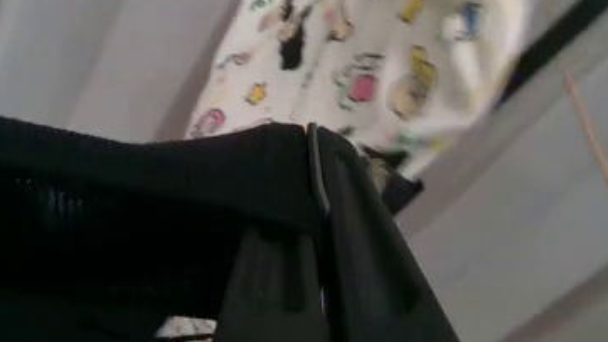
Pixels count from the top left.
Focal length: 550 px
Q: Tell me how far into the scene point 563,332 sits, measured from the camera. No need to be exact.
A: Estimated at 121 cm.
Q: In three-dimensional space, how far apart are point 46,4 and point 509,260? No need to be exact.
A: ~99 cm
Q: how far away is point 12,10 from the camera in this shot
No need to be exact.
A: Approximately 95 cm.
